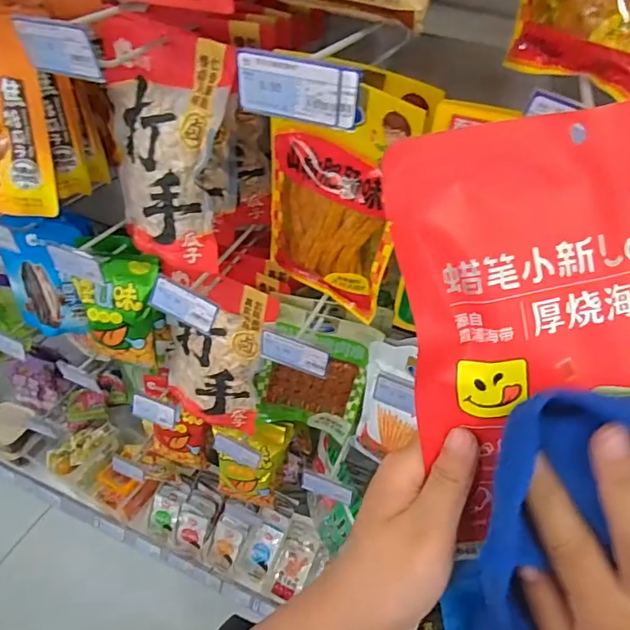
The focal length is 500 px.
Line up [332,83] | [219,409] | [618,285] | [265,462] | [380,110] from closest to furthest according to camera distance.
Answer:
[618,285]
[332,83]
[380,110]
[219,409]
[265,462]

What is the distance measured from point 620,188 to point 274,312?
0.490 m

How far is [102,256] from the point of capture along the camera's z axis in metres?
0.697

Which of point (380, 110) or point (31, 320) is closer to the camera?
point (380, 110)

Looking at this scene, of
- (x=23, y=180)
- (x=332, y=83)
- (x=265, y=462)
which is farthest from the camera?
(x=265, y=462)

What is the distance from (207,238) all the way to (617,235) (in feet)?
1.545

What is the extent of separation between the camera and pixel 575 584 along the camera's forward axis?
0.660 feet

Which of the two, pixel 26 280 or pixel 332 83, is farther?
pixel 26 280

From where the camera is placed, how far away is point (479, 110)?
0.408 m

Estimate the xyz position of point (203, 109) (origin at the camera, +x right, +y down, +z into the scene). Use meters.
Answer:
(-0.117, -0.214, 0.535)

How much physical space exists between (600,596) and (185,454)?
83.6cm

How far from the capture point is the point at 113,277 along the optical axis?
70.6 cm

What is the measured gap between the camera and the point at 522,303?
199 millimetres

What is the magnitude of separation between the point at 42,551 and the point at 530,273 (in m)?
1.713

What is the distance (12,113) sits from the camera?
1.853 feet

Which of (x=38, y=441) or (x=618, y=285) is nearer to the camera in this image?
(x=618, y=285)

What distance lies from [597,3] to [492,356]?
0.330 m

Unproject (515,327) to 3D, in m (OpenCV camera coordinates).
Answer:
(0.081, 0.005, 0.200)

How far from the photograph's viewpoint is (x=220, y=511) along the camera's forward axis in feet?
4.039

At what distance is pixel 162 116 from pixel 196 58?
79 mm

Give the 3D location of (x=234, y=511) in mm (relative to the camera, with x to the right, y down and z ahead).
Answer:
(-197, 485, 1228)

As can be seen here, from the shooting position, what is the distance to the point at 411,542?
212 millimetres

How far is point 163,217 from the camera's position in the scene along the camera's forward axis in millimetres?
606
